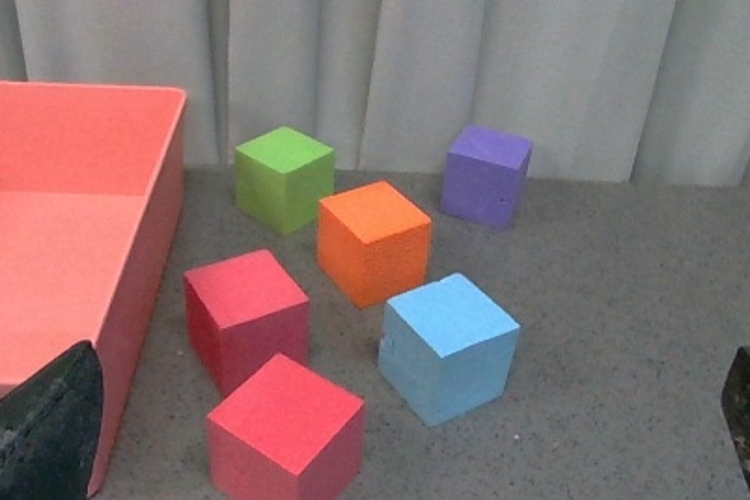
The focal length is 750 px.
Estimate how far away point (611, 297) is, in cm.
57.8
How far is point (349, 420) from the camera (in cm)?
38.3
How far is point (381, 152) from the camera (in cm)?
71.5
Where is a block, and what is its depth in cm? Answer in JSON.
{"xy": [288, 433], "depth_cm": 37.2}
